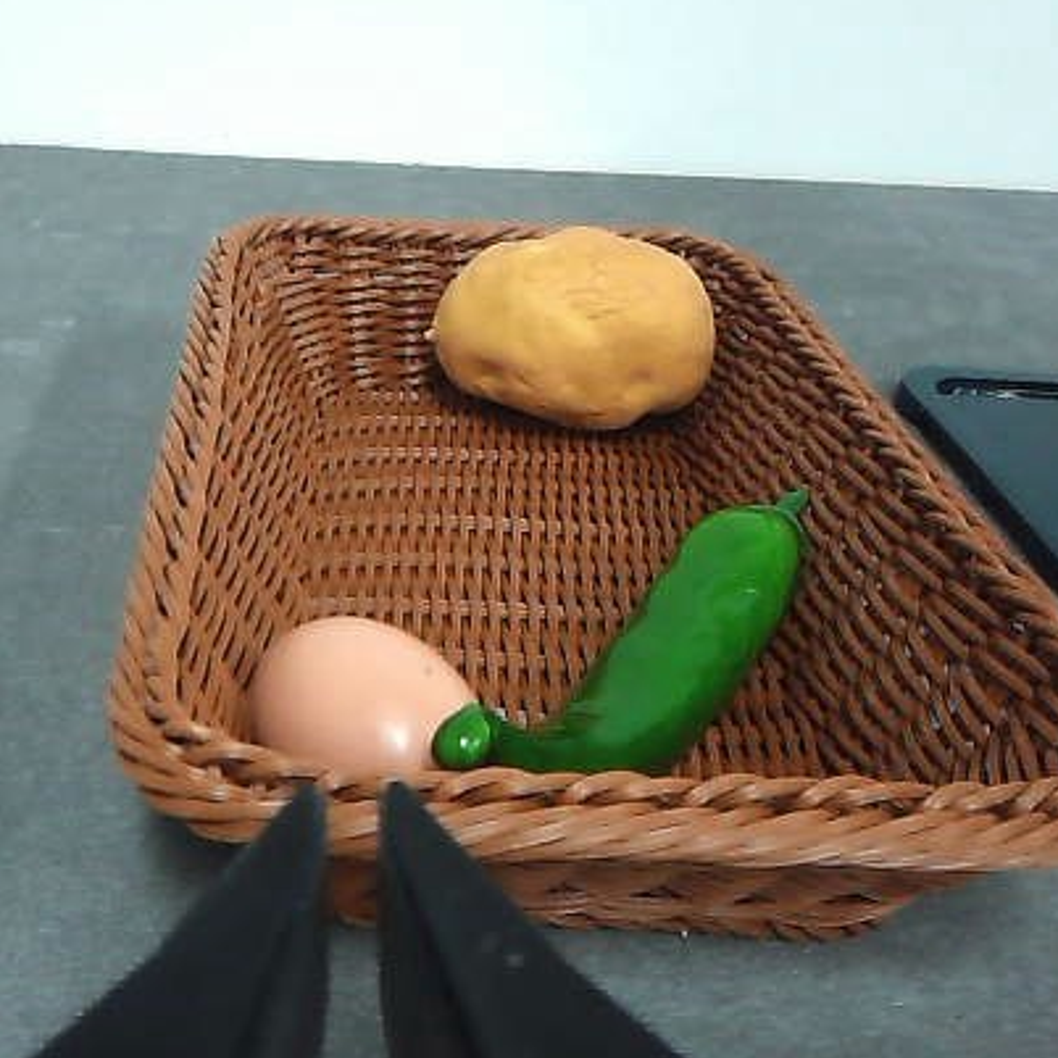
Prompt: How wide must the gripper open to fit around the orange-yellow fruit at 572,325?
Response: 6.5 centimeters

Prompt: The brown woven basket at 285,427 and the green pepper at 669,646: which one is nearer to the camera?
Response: the green pepper

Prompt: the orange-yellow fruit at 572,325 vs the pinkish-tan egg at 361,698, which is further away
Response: the orange-yellow fruit

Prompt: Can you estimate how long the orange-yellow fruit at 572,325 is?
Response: 9.2 centimeters

